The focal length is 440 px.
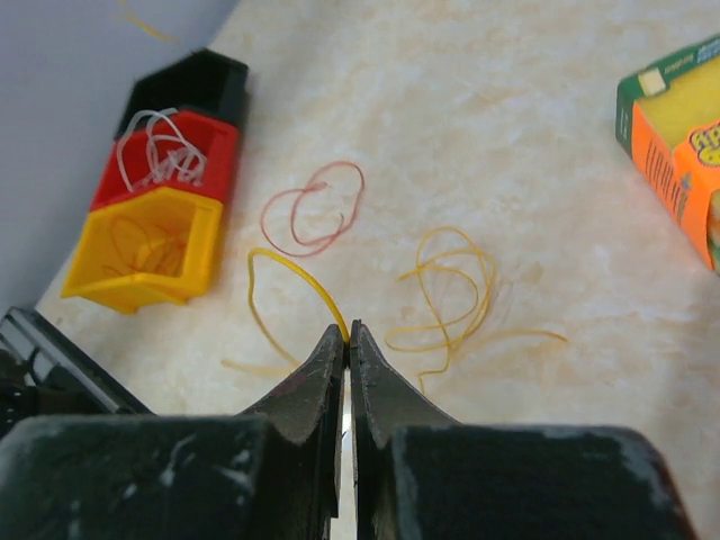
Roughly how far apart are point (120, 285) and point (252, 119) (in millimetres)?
298

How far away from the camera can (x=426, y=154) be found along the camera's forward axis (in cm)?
46.5

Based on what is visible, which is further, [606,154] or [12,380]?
[12,380]

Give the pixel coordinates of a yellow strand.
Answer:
(303,272)

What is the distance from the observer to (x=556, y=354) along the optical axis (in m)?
0.331

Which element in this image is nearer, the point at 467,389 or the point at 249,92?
the point at 467,389

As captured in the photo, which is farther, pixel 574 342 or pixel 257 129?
pixel 257 129

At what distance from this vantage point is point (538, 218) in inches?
15.02

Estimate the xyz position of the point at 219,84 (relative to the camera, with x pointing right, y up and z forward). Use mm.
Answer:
(-212, 286, 664)

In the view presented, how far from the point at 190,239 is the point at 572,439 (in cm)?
52.1

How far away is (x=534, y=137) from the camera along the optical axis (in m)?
0.416

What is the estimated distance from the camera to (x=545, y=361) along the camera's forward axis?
33.2 cm

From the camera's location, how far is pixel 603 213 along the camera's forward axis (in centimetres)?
35.9

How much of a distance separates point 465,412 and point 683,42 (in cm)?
38.0

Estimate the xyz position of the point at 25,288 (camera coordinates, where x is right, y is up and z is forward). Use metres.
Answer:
(-0.550, -0.024, 0.717)

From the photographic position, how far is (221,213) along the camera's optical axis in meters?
0.537

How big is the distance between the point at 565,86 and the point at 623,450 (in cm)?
47.4

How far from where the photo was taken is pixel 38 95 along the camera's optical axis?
659mm
